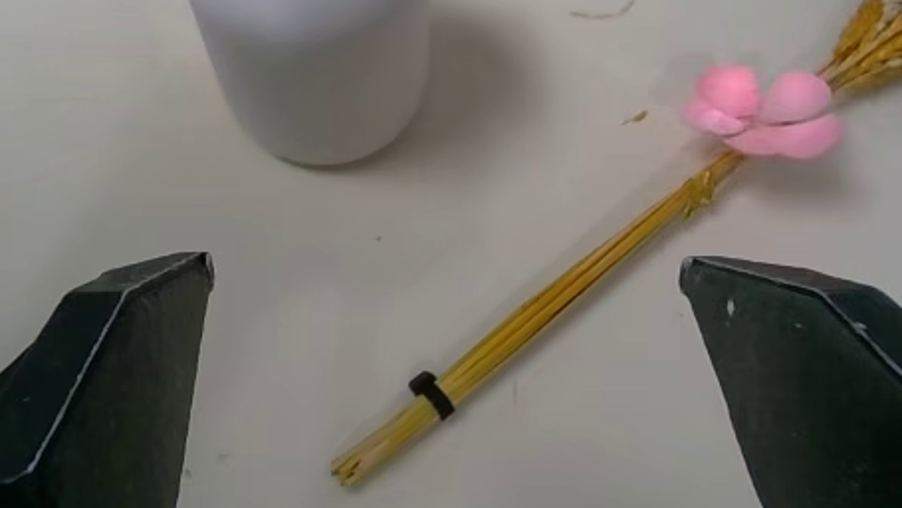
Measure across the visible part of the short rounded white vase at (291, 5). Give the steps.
True size ≈ 6.5 cm
Opposite edges: (193, 5), (427, 5)
Size in the image = 427 - 193 = 234 px
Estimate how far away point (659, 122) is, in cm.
26.8
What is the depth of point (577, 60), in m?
0.280
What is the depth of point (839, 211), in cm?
25.2
